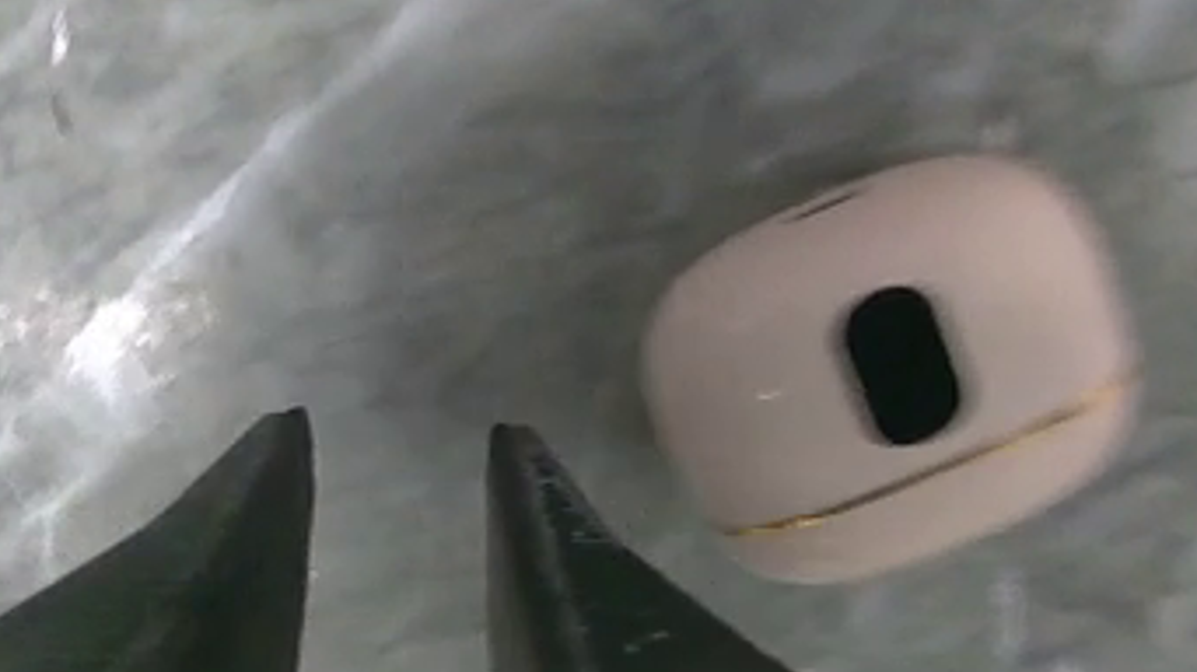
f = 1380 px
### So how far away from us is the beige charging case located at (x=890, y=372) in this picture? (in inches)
6.0 inches

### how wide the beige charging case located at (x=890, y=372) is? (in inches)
2.1 inches

